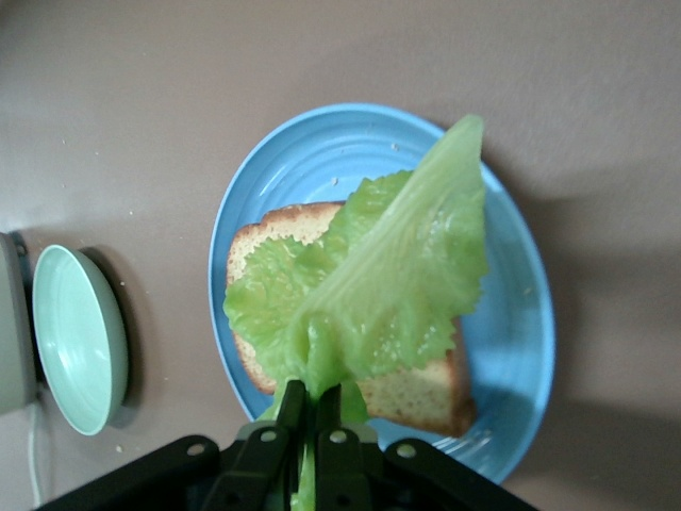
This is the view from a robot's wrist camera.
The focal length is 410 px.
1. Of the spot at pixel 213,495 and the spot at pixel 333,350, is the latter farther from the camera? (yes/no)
Yes
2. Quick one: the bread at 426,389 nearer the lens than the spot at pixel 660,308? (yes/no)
No
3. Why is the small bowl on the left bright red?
The small bowl isn't red; it's a pale mint green.
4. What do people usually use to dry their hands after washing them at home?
A towel
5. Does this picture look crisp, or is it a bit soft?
A bit soft
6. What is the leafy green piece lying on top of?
A slice of bread
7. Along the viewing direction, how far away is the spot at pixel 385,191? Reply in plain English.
The depth is 134 mm.
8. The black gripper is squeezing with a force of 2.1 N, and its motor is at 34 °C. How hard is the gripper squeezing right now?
The gripper is squeezing with a force of 2.1 N.
